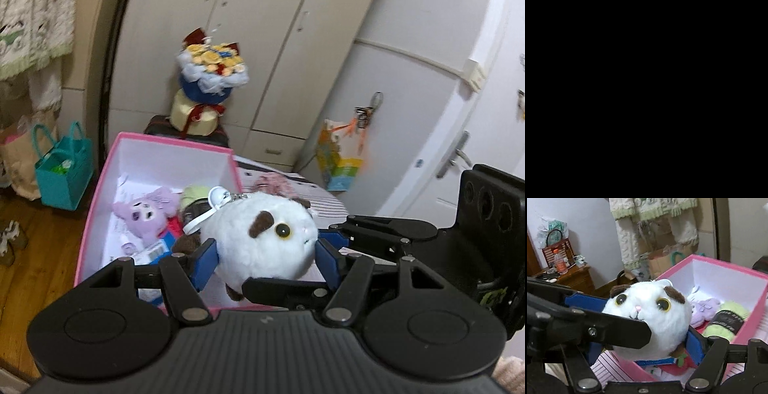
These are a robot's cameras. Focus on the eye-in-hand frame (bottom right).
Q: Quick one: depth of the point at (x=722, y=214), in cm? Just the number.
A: 112.2
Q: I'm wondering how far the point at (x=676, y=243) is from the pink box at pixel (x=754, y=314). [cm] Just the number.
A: 123.5
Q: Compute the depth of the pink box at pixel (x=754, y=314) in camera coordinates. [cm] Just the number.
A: 27.7
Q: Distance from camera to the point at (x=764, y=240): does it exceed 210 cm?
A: no
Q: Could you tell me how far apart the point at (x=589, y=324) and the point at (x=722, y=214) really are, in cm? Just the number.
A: 128.9
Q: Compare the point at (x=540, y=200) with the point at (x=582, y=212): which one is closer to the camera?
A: point at (x=540, y=200)
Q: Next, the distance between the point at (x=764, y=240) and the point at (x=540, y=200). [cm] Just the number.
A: 155.3
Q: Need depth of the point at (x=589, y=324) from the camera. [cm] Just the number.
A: 9.7
